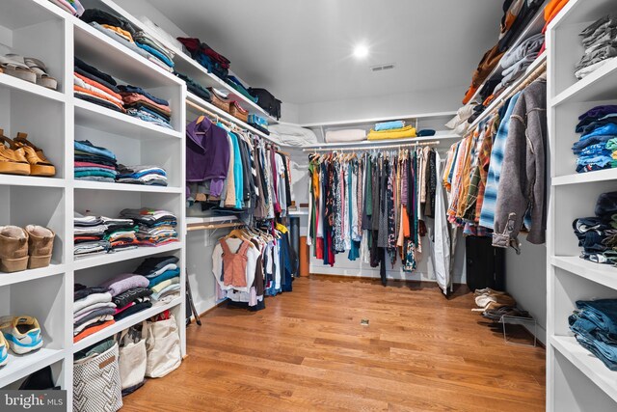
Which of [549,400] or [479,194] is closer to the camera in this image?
[549,400]

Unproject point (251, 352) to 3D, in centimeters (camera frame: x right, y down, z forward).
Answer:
(-41, 104, 189)

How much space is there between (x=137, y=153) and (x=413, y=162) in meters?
2.75

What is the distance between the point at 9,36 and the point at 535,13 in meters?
2.70

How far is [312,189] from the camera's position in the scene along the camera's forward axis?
3.54m

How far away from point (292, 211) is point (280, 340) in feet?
6.52

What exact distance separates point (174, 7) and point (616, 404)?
3.40 meters

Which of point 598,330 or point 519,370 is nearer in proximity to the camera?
point 598,330

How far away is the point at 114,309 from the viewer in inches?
55.1

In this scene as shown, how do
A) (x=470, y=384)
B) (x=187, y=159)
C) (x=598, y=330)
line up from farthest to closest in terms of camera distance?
1. (x=187, y=159)
2. (x=470, y=384)
3. (x=598, y=330)

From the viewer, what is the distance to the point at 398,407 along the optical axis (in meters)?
1.37

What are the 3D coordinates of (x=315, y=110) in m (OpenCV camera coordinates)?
(0.11, -1.47, 4.10)

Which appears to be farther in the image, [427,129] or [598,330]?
[427,129]

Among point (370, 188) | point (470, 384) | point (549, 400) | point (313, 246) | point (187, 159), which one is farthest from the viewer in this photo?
point (313, 246)

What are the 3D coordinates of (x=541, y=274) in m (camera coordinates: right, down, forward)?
(1.78, 0.52, 2.04)

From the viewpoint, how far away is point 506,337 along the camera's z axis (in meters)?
2.09

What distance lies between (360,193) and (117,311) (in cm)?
264

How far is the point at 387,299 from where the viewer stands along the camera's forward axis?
2943 millimetres

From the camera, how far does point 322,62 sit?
2846 millimetres

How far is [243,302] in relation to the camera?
2752 millimetres

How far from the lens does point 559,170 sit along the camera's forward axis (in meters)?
1.16

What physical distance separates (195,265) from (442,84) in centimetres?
361

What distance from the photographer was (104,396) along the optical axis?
50.8 inches
